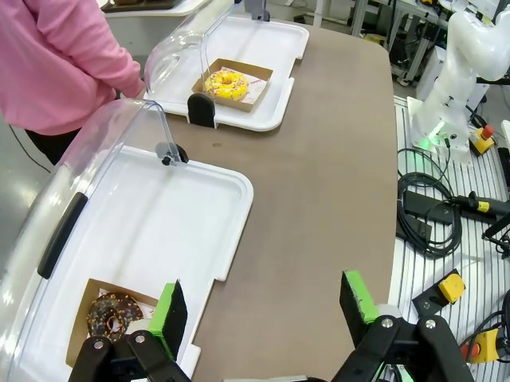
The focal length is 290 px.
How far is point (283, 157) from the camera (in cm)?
53.3
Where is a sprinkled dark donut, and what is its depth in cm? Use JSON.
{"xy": [114, 310], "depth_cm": 34.1}
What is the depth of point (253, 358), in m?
0.356
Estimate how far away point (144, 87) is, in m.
0.604
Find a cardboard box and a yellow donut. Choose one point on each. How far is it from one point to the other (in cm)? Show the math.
Cardboard box: pixel (263, 73), depth ≈ 62.7 cm
Yellow donut: pixel (225, 83), depth ≈ 59.5 cm
Difference in the image plane ≈ 9.1 cm
Depth difference = 62.7 - 59.5 = 3.2 cm
Distance = √(difference in the image plane² + depth difference²) = √(9.1² + 3.2²) = 9.6 cm
